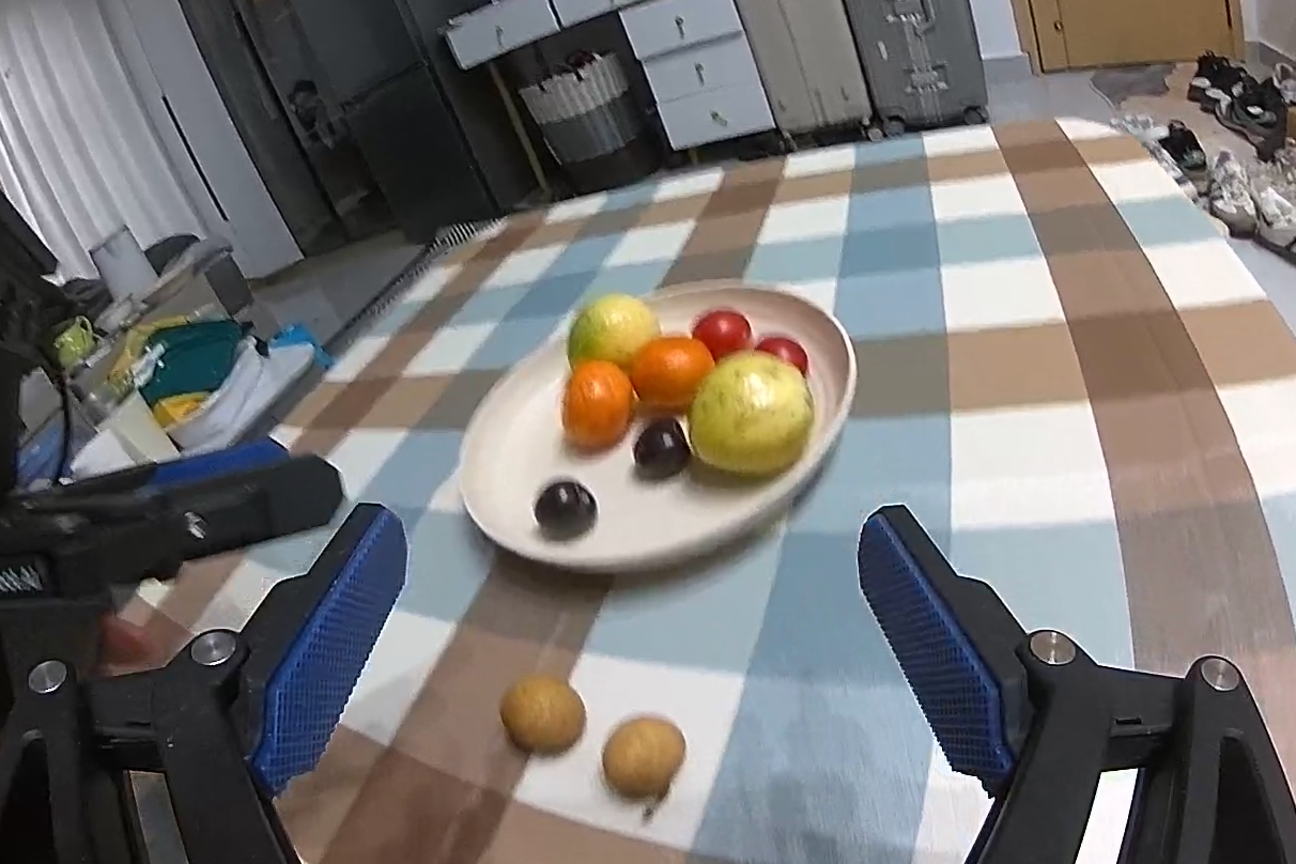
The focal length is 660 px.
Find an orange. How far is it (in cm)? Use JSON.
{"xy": [669, 367], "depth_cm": 31.2}
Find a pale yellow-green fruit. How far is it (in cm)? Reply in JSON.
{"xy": [753, 411], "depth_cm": 24.8}
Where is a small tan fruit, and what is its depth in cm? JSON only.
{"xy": [539, 709], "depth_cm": 18.8}
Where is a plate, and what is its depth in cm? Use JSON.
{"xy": [515, 449], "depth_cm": 34.3}
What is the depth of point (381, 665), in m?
0.252
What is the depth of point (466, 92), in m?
2.216
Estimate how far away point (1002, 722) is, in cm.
6.0
